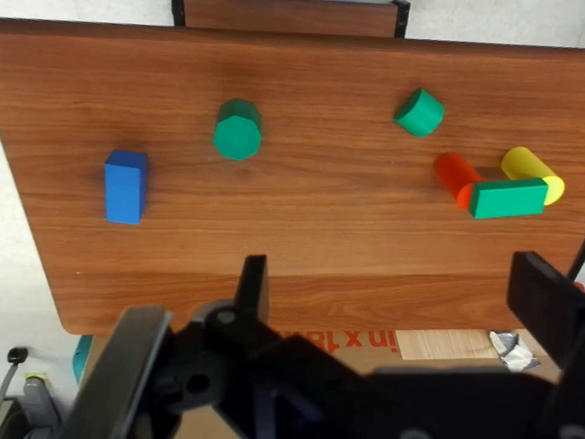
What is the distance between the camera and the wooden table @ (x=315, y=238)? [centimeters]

Around 48 centimeters

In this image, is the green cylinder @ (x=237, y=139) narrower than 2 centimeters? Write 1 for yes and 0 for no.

0

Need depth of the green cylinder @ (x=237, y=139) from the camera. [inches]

Around 14 inches

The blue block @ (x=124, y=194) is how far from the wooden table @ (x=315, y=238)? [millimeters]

Around 194 millimeters

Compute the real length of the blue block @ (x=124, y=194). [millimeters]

Around 65 millimeters

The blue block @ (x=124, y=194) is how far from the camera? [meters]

Around 0.39 meters

